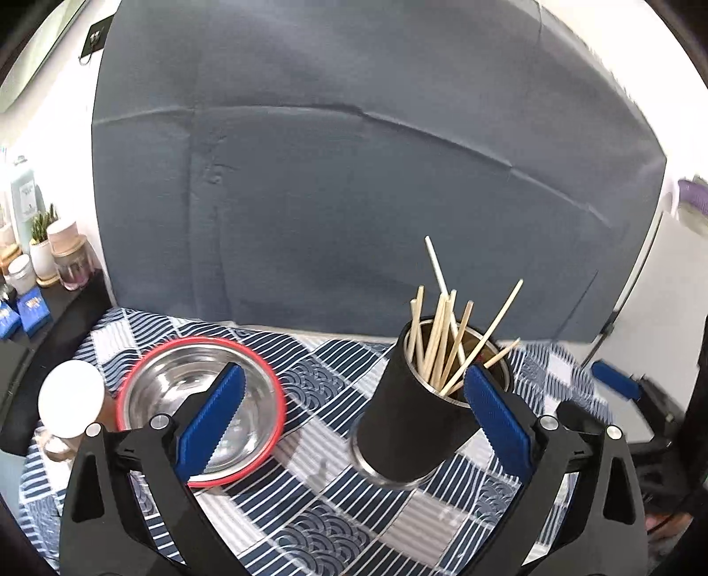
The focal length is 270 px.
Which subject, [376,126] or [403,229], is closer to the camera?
[376,126]

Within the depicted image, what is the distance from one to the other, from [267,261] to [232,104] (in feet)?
0.663

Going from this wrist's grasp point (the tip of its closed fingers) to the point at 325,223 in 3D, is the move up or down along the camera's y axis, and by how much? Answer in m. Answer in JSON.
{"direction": "up", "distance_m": 0.113}

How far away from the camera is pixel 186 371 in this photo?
0.262 meters

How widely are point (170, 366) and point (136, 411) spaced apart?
0.073 m

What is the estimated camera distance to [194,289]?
35.0 cm

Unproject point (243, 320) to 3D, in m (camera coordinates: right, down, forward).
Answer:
(-0.165, 0.047, 0.389)

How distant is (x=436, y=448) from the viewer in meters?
0.198

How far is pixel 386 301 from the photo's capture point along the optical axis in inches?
15.65

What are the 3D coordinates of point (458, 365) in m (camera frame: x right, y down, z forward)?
(0.098, 0.071, 0.233)

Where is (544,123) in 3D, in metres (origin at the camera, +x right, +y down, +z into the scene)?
(0.270, -0.233, 0.259)

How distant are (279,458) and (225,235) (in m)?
0.271

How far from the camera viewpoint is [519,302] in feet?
1.425

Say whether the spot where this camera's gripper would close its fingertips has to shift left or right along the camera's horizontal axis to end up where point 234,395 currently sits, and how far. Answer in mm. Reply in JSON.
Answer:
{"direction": "left", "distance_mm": 47}

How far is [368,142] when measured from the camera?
27.0 cm

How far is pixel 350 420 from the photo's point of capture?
0.308 metres

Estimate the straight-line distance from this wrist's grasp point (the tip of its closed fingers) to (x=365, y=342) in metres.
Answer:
0.305

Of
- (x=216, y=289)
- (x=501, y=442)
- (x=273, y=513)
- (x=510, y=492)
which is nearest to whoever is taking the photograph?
(x=501, y=442)

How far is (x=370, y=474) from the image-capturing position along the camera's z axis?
0.805 feet

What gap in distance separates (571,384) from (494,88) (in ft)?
1.887

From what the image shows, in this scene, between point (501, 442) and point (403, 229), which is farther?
point (403, 229)

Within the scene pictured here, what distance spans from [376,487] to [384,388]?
0.134 m

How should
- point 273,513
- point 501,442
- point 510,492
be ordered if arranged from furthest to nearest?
point 510,492, point 273,513, point 501,442

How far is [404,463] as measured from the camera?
217mm

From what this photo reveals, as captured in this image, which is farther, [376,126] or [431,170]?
[431,170]

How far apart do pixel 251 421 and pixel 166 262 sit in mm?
248

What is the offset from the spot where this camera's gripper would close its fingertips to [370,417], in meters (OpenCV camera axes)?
(0.017, 0.086, 0.106)
